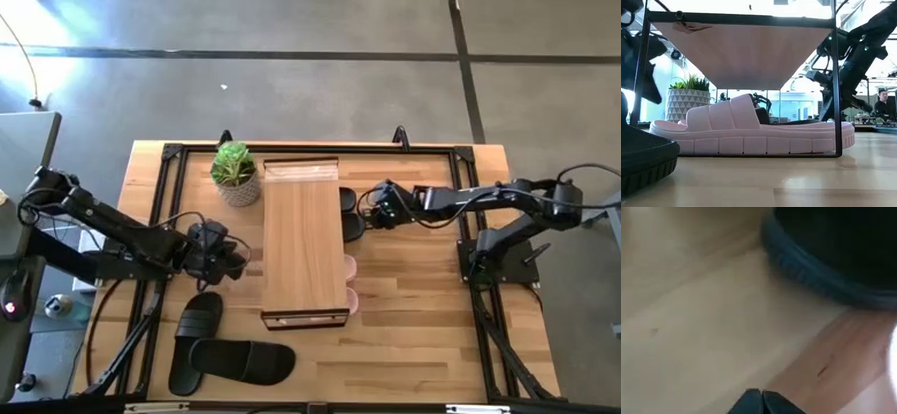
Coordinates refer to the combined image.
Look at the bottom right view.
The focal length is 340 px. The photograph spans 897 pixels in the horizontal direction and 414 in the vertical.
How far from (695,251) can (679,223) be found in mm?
25

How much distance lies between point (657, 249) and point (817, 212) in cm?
10.1

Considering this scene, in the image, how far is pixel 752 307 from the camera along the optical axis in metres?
0.205

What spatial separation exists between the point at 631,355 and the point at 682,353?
28 mm

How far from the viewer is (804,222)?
0.670 feet

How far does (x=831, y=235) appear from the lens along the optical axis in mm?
204

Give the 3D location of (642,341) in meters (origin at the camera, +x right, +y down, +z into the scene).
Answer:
(-0.065, 0.017, 0.183)

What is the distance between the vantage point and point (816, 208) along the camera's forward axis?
0.213 meters

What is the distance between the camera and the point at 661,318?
19.2 centimetres

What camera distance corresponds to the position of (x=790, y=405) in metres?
0.090

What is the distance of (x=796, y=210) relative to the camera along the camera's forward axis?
8.26 inches

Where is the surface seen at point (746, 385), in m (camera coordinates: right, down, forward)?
(-0.007, 0.040, 0.180)

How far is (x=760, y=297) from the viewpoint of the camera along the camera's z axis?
21.0 cm

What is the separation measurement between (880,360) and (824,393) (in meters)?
0.044

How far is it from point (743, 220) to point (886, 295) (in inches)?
4.16

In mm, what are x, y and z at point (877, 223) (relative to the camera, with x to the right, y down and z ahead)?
(72, -52, 219)

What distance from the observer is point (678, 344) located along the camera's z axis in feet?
0.611
